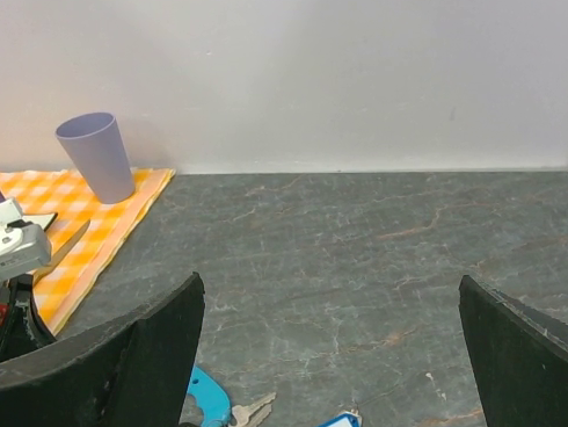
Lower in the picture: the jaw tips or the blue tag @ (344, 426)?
The blue tag @ (344, 426) is lower in the picture.
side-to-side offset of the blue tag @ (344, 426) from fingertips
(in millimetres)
Estimate: 10 millimeters to the right.
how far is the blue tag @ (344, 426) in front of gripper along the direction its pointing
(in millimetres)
Around 45 millimeters to go.
